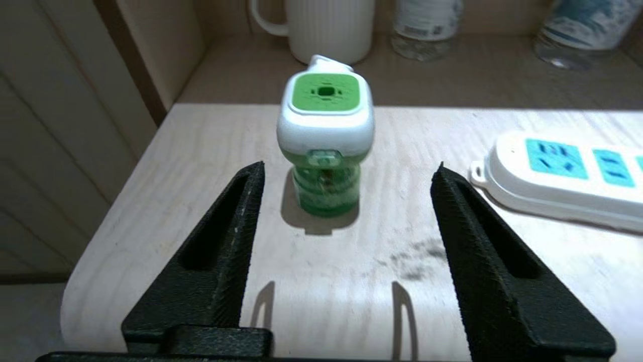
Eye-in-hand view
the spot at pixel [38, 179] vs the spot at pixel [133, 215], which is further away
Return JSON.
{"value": "spot at pixel [38, 179]"}
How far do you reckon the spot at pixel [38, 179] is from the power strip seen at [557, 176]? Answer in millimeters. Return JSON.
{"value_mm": 831}
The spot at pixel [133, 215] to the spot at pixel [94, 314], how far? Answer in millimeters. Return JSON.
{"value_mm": 64}
